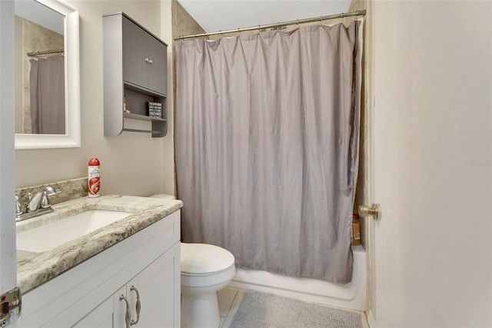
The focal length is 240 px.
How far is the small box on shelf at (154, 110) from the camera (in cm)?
185.9
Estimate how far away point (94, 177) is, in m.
1.29
